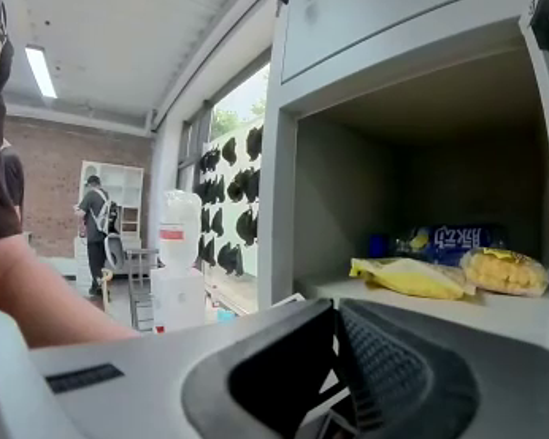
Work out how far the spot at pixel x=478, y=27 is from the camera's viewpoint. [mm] 85
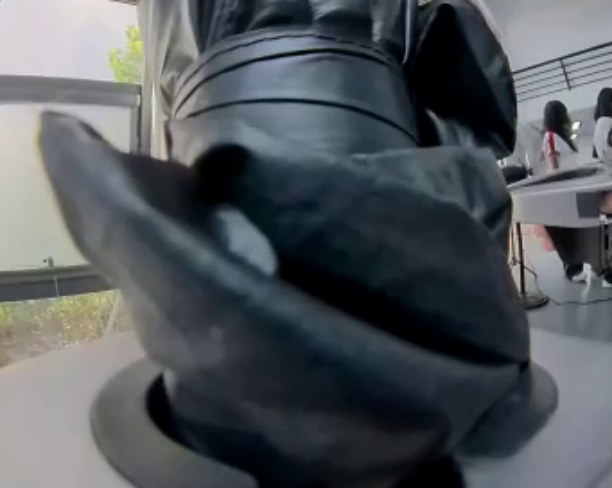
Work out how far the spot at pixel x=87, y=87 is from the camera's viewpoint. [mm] 963
